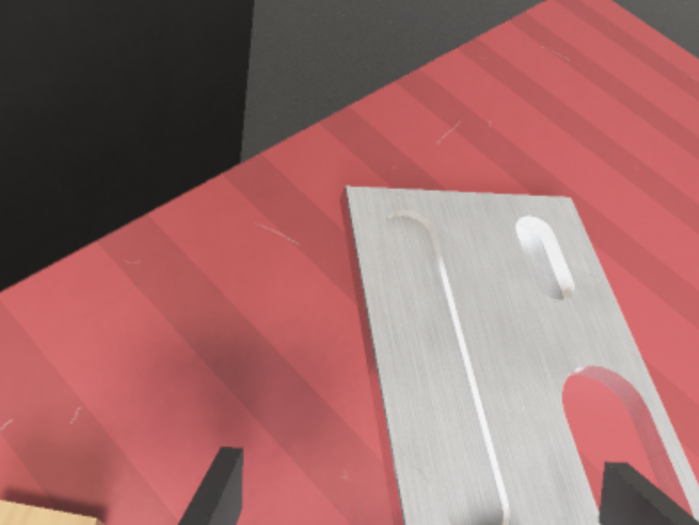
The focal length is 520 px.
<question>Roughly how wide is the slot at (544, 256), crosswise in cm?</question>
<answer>About 2 cm</answer>
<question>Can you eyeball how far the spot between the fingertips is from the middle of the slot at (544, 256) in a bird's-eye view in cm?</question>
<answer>About 12 cm</answer>
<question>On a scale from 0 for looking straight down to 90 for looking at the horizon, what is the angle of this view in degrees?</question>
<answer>About 36 deg</answer>
